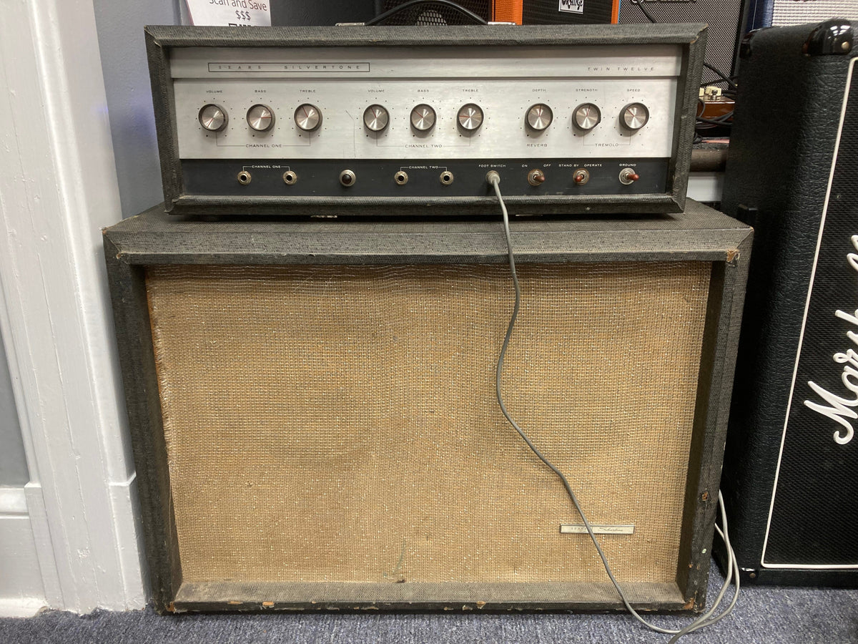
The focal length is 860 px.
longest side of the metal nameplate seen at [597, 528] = 4 inches
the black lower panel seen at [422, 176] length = 23 inches
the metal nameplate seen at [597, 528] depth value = 45 inches
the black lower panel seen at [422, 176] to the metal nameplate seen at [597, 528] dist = 20 inches
